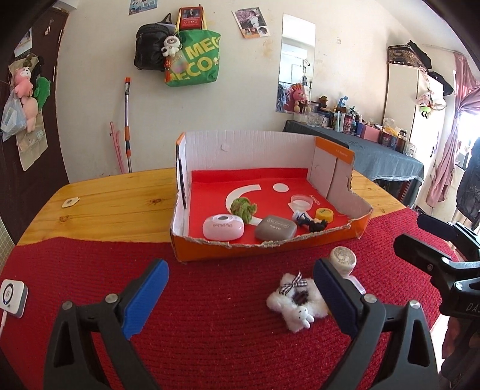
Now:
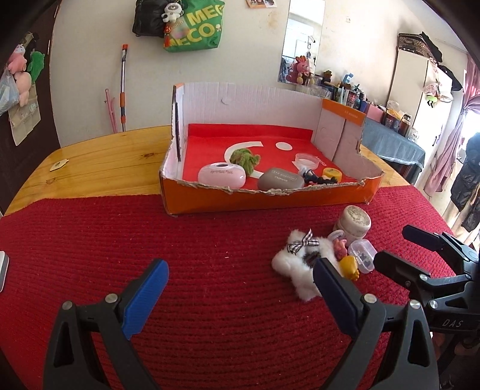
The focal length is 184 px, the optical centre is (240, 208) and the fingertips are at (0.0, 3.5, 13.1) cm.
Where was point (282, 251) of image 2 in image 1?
[275, 292]
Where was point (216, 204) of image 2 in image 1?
[219, 254]
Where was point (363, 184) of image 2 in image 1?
[349, 226]
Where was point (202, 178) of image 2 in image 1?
[206, 230]
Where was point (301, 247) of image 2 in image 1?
[291, 288]
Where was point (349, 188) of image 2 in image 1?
[335, 232]
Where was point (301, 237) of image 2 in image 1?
[291, 279]
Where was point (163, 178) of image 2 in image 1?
[174, 235]
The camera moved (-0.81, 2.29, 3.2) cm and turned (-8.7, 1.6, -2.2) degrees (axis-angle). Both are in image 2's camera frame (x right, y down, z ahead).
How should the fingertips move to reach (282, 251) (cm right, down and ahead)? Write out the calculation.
Match in image 1: (275, 292)
Lens distortion: small
Without the rotation = (275, 292) rotated by (8.7, -1.6, 2.2) degrees = (265, 261)
Parallax in x = 265 - 282 = -17 px
Pixels from centre = 265 - 240 = 25 px
Depth = (focal length * move right - pixels from centre * move ahead) / parallax = (184 * (-0.81) - 25 * 3.2) / (-17) = (-149.04 - 80) / (-17) = -229.04 / (-17) = 13.5 cm
Right of the camera: about 3.2 cm
Down from the camera: about 3.3 cm
Offset = (right, down, depth) - fingertips = (3.2, 3.3, 13.5) - (0.0, 3.5, 13.1) = (3.2, -0.2, 0.4) cm
Between the fingers? maybe
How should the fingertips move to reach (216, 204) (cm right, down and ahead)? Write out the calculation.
Match in image 1: (219, 254)
Lens distortion: too large to triangulate
Depth: about 16.7 cm
Right of the camera = (x - centre x) * depth / focal length = (216 - 240) * 16.7 / 184 = -2.2 cm
Down from the camera = (y - centre y) * depth / focal length = (204 - 208) * 16.7 / 184 = -0.4 cm
Offset = (right, down, depth) - fingertips = (-2.2, -0.4, 16.7) - (0.0, 3.5, 13.1) = (-2.2, -3.9, 3.6) cm
Between the fingers? no
